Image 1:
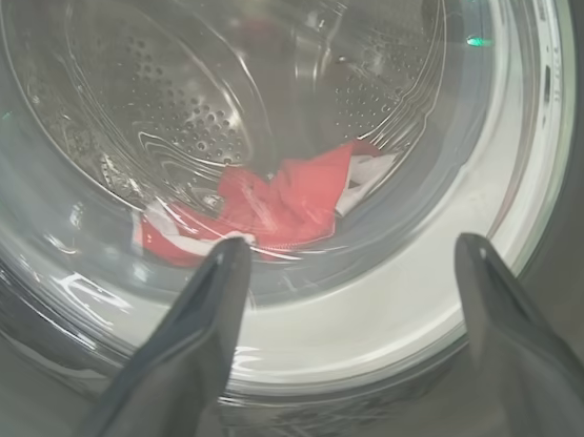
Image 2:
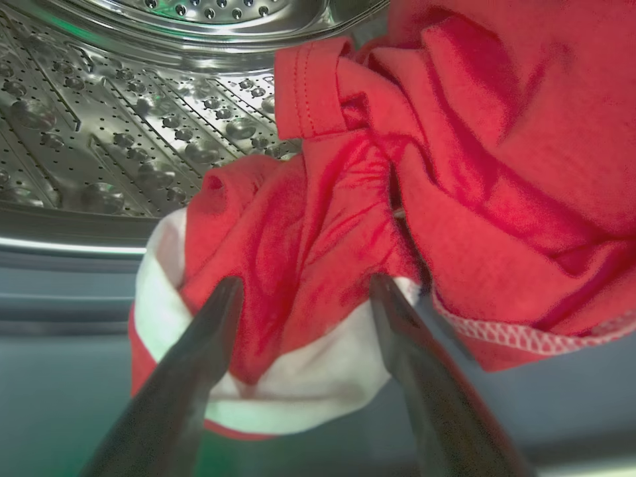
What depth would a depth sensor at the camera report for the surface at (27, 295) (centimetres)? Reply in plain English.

The camera is 10.8 centimeters from the surface at (27, 295).

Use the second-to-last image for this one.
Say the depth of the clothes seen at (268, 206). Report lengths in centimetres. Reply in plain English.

I'd say 38.9 centimeters.

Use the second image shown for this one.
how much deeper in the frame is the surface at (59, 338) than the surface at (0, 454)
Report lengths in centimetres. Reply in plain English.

Looks like 2.5 centimeters.

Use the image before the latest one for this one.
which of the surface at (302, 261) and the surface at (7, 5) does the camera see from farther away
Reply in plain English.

I'd go with the surface at (302, 261).

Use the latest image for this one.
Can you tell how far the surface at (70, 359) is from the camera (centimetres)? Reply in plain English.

Approximately 10.2 centimeters.

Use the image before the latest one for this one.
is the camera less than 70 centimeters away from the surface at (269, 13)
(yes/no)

Yes.

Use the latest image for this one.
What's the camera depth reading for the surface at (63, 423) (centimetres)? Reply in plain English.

Depth: 8.9 centimeters.

